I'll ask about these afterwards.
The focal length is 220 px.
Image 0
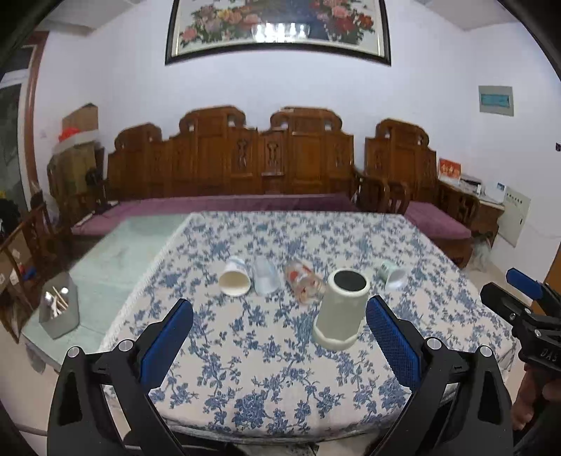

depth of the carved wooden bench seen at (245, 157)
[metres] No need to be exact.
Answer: roughly 1.5 m
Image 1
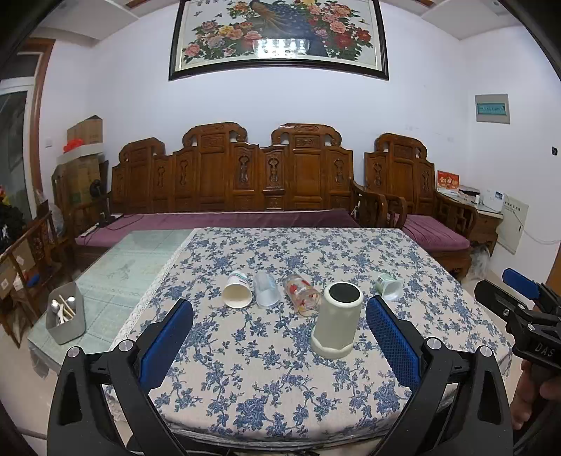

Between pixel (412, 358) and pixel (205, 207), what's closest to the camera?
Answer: pixel (412, 358)
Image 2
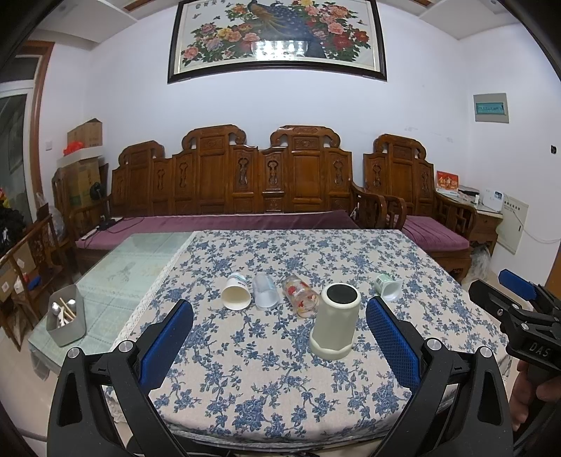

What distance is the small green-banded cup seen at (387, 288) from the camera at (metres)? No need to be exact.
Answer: roughly 0.5 m
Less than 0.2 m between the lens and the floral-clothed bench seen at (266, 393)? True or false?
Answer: false
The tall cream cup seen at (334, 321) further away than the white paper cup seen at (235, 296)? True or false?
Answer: false
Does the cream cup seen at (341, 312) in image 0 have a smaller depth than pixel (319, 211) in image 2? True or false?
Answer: true
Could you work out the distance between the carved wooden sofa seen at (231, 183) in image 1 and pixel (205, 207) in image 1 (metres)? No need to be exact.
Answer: roughly 0.3 m
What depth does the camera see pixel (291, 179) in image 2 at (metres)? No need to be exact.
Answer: roughly 1.5 m
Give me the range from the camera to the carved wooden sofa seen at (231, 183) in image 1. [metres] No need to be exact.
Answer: roughly 1.5 m
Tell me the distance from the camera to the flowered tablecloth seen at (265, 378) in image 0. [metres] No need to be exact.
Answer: roughly 0.3 m
